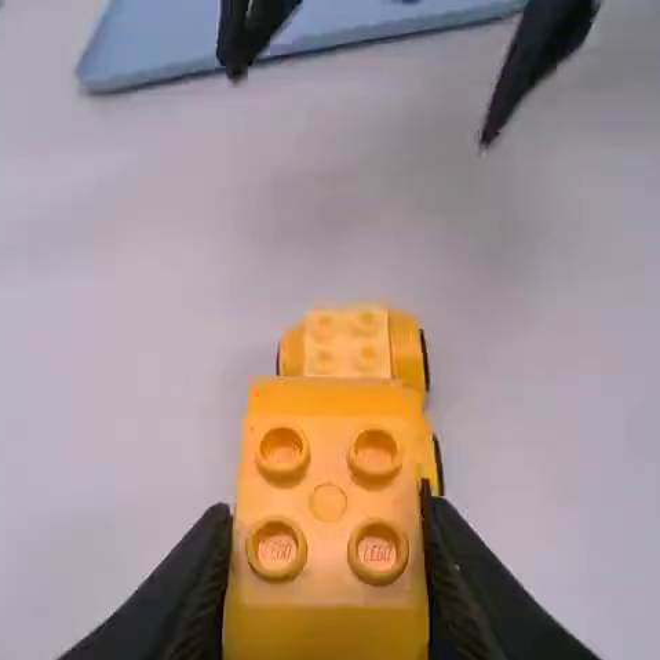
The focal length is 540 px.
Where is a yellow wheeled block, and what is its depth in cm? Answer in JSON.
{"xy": [328, 584], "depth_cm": 8.1}
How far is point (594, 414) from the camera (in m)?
0.210
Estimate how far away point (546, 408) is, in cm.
21.4
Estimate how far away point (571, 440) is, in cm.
20.5
